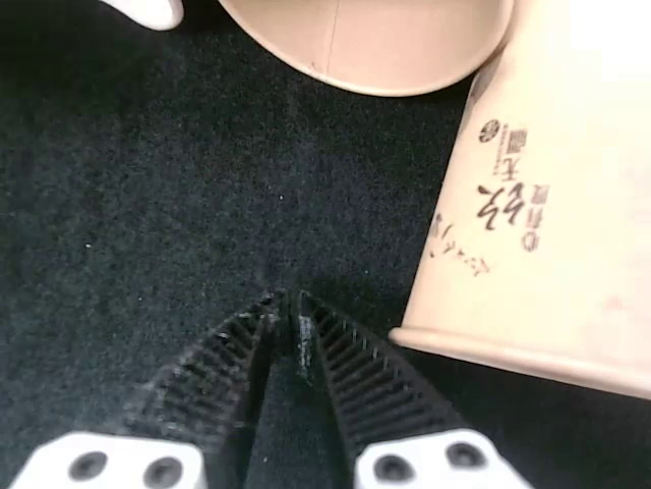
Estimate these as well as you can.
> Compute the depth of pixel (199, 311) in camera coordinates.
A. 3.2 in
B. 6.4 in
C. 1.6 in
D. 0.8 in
B
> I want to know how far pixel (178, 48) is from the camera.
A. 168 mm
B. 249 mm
A
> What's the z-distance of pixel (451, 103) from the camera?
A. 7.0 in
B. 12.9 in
A
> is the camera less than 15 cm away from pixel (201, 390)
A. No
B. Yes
B
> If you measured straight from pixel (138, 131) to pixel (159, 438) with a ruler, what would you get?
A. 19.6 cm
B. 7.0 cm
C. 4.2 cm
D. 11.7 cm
D
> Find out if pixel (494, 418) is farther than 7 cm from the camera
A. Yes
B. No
A
